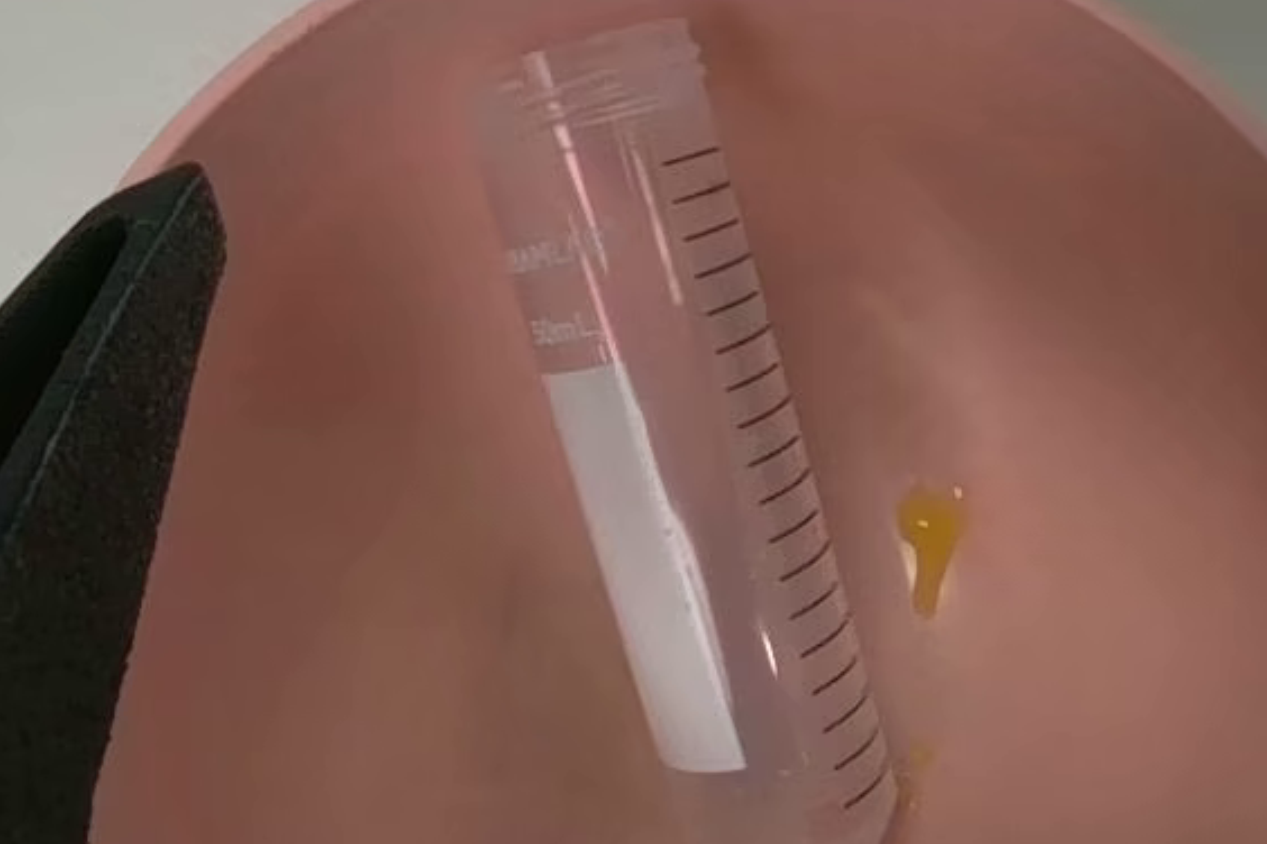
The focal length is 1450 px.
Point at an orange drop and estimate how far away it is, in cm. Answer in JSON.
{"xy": [935, 533], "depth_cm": 21.2}
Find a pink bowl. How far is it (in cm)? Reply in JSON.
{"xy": [1232, 198], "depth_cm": 16.9}
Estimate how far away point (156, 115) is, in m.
0.241
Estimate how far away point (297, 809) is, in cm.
17.1
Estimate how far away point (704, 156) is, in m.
0.178
